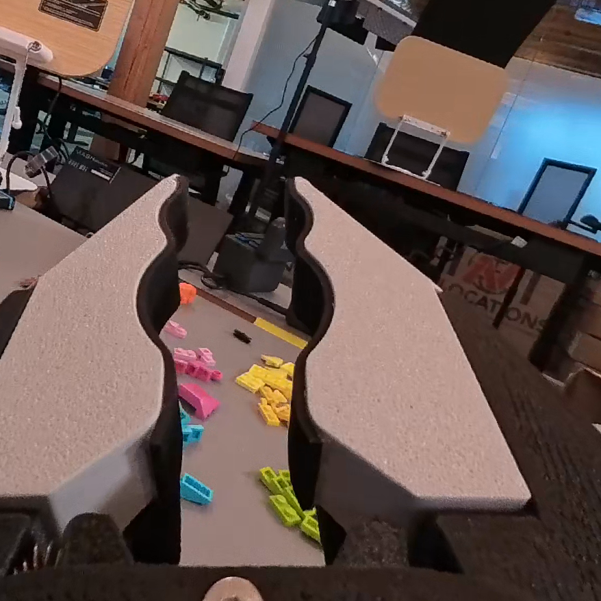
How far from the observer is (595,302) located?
3.71 meters

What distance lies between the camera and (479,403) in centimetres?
8.0

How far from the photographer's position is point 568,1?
3465 mm

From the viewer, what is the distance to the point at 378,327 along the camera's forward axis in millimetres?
90

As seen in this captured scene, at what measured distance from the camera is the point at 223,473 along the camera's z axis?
11.24 inches

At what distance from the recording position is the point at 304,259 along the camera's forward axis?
0.10m

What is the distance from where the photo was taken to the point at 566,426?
0.08 metres

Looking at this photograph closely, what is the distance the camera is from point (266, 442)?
0.33 meters

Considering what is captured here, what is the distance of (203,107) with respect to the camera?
2.65 meters
